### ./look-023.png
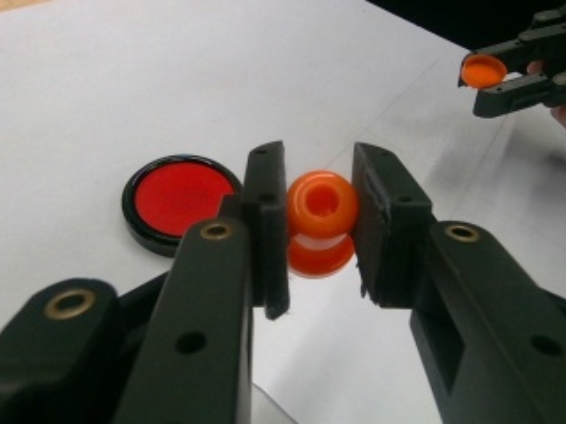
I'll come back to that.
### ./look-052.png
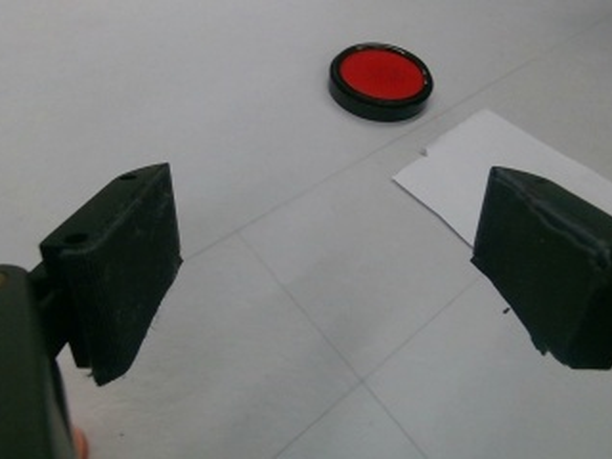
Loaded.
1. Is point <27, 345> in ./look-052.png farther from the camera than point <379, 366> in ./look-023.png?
No
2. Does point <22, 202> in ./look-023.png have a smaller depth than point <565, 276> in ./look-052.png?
No
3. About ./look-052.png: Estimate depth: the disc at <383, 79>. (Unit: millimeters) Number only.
270
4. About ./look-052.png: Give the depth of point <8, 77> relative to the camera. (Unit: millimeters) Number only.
256
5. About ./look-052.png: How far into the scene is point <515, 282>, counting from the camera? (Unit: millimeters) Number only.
93
